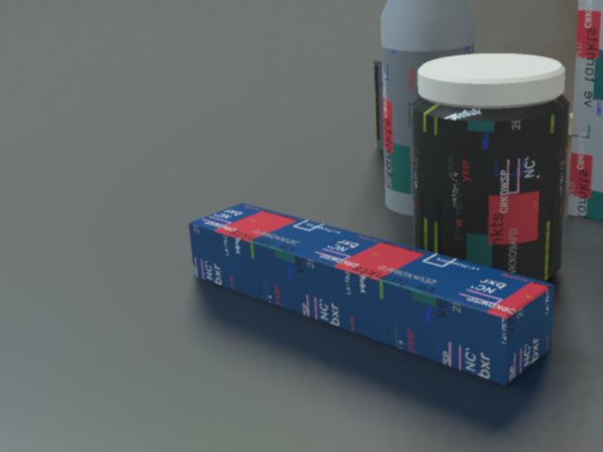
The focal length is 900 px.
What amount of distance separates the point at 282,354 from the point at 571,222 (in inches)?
9.41

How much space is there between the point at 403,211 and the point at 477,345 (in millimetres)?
219

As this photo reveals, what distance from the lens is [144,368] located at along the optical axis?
422 millimetres

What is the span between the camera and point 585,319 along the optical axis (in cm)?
44.1

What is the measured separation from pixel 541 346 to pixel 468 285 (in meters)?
0.043

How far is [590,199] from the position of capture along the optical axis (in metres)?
0.567

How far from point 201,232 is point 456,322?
17.0cm

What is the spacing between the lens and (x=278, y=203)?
63.6cm

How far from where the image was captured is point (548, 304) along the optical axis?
0.403m

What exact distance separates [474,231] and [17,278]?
0.881ft

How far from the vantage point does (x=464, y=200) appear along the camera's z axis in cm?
45.6

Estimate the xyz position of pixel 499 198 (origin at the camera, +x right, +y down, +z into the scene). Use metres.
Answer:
(0.100, -0.014, 0.450)

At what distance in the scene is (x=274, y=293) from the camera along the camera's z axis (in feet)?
1.557

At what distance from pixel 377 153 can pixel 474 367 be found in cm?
36.9

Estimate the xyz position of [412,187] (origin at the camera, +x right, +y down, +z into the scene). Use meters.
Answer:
(0.073, -0.025, 0.590)

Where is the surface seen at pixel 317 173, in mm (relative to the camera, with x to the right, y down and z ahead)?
(13, -41, 699)

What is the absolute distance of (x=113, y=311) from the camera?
483 mm

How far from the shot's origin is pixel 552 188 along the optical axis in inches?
18.07
